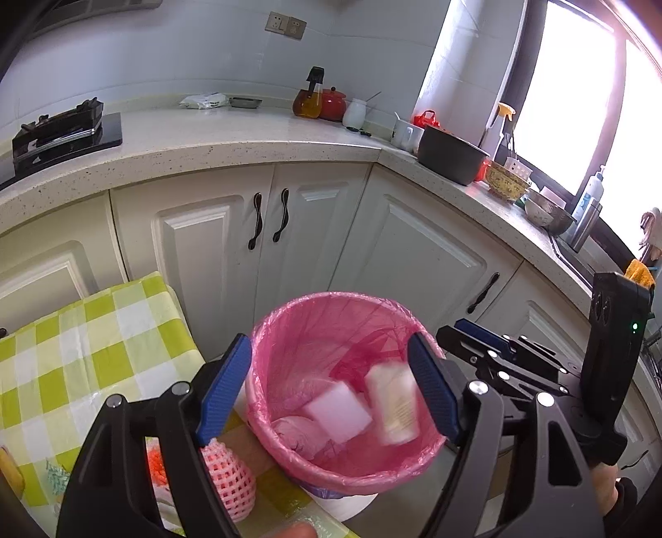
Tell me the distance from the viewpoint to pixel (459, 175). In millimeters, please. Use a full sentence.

From the lens, pixel (459, 175) is about 520 millimetres away.

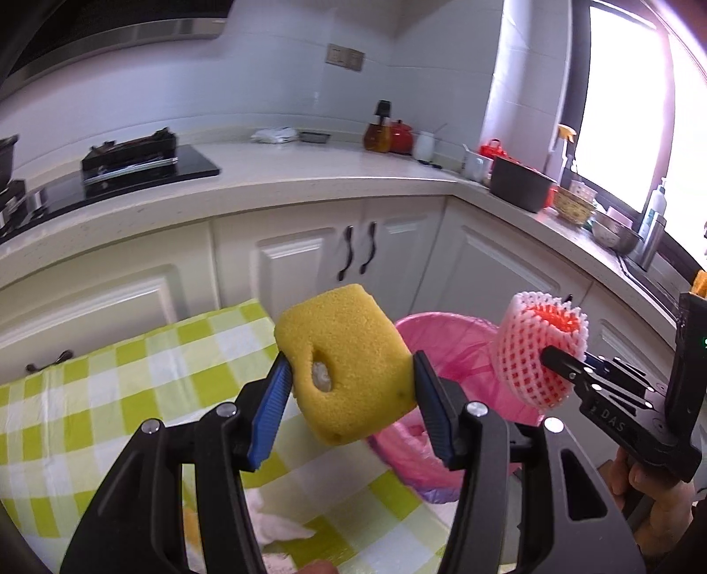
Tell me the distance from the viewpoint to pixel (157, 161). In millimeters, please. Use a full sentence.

From the lens, pixel (157, 161) is about 369 millimetres away.

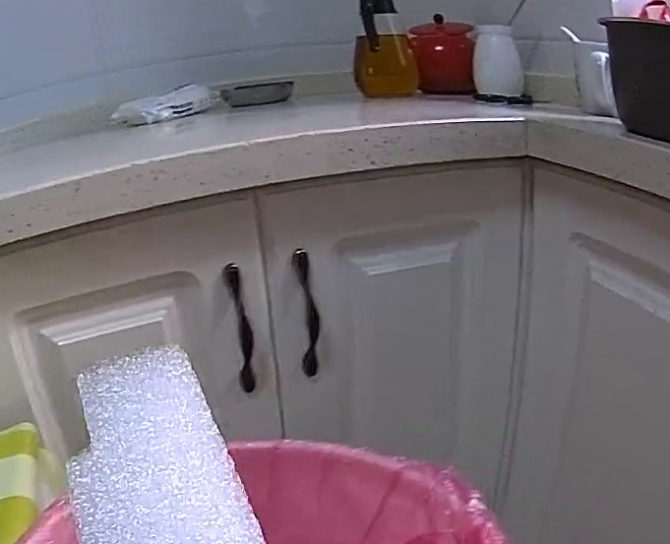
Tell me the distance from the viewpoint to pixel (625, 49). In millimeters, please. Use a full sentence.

From the lens, pixel (625, 49) is about 479 millimetres away.

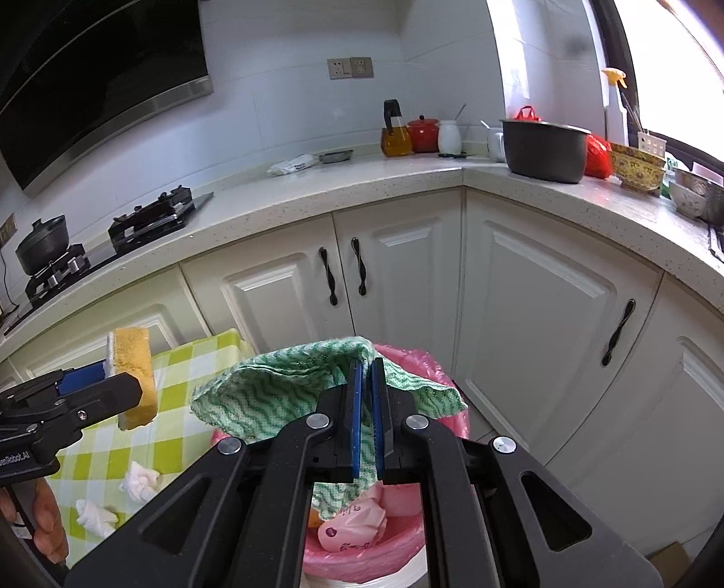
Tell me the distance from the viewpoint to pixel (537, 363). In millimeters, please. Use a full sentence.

From the lens, pixel (537, 363) is about 506 millimetres away.

